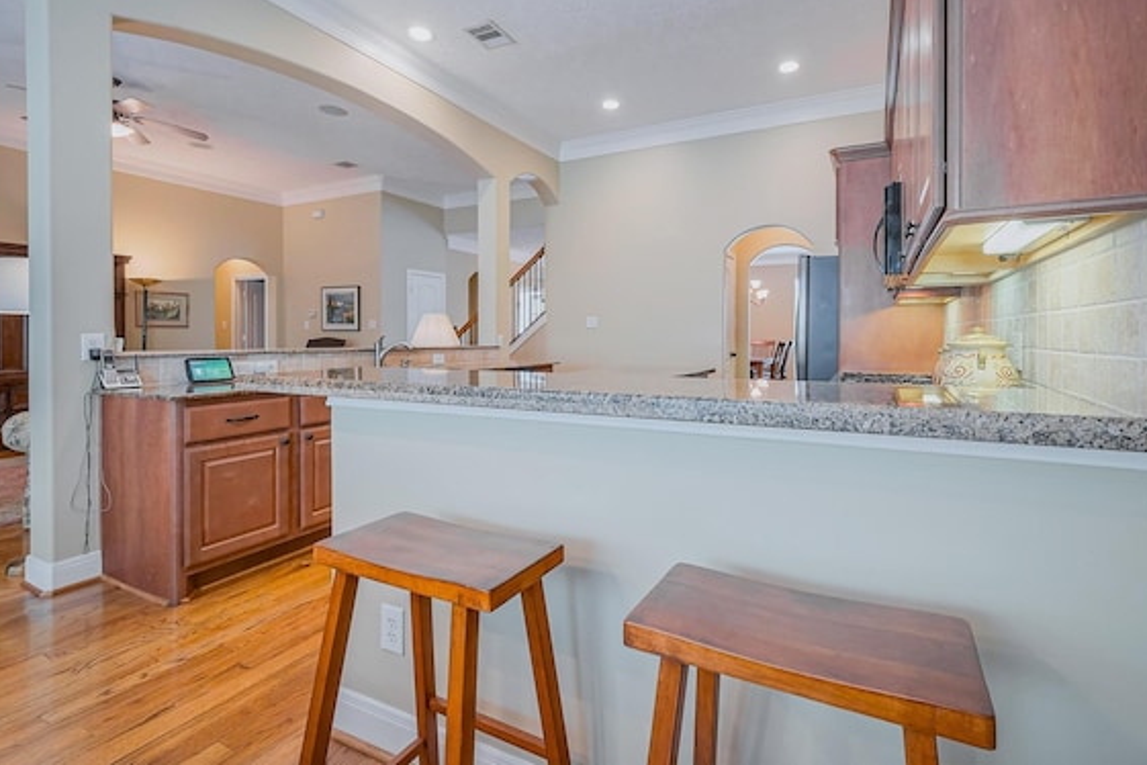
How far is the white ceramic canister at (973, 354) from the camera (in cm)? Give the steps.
Edge pixels: (935, 371), (1019, 371)
Actual span ≈ 26.7 cm
Span in the image = 1019 − 935 = 84 px
Focal length ≈ 550 px
Depth = focal length × actual span / span in the image = 550 × 26.7 / 84 = 174.8 cm
